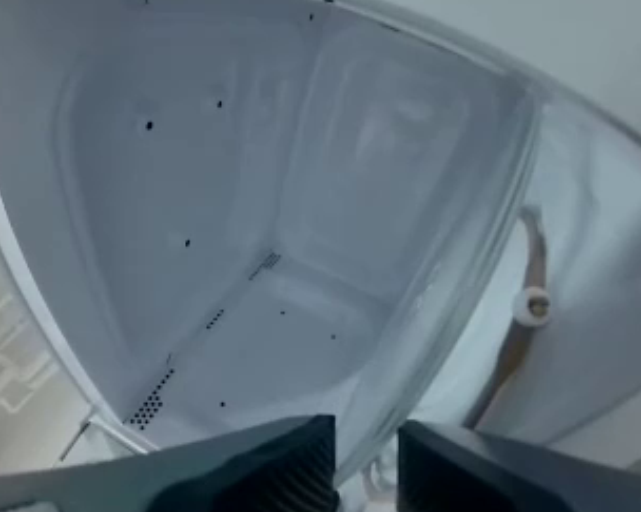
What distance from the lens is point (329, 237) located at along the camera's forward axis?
377 mm

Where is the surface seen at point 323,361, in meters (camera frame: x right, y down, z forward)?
(0.002, 0.114, 0.330)

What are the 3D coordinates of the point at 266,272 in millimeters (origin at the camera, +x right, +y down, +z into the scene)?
(-66, 20, 384)

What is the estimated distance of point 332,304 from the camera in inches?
14.89

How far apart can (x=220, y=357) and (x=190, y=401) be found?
5.2 cm

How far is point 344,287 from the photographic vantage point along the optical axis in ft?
1.299

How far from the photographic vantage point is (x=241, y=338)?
0.321 metres

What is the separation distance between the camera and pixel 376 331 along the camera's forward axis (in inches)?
14.42

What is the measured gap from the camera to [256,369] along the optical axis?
304 millimetres

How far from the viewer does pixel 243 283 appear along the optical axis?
0.362 meters

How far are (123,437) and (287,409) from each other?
15.1 centimetres

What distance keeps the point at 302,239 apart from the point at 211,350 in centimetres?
16.9

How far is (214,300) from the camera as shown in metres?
0.329

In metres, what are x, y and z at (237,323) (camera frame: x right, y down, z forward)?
(-0.089, 0.071, 0.329)

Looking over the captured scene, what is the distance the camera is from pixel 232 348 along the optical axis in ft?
1.016
